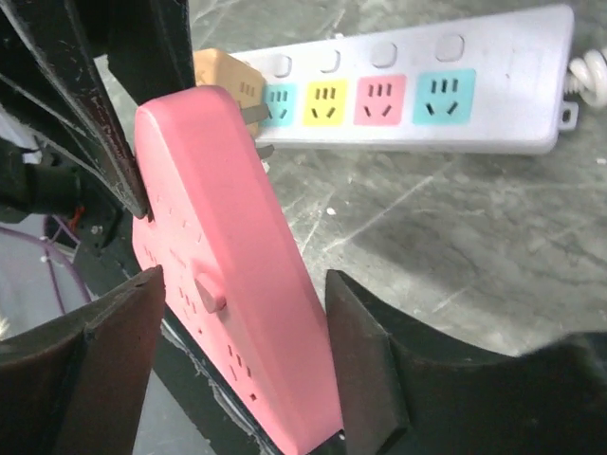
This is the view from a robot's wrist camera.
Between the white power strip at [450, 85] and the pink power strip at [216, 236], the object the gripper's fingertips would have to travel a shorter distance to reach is the pink power strip.
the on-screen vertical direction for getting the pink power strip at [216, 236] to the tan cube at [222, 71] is up
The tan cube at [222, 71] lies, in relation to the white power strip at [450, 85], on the left side of it in the image.
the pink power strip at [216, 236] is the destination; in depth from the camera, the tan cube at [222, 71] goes closer
